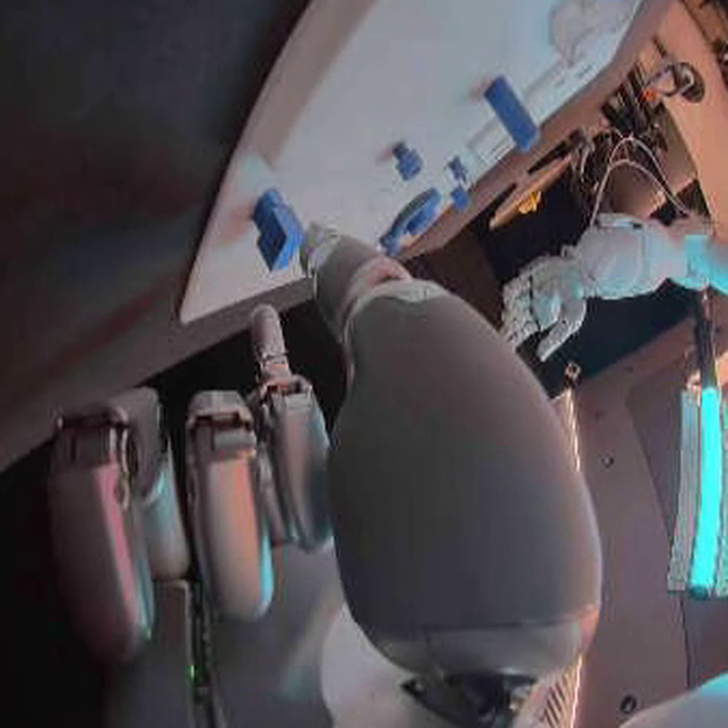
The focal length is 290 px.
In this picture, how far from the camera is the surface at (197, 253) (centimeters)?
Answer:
13.3 cm
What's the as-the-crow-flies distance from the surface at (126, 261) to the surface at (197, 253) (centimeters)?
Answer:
4.0 cm
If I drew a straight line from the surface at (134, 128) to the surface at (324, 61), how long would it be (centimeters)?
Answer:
6.3 cm
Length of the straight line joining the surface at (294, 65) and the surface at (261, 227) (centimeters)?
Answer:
6.7 cm
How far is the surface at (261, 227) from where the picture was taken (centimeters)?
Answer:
13.0 cm
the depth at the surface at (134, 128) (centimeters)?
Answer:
6.1 cm
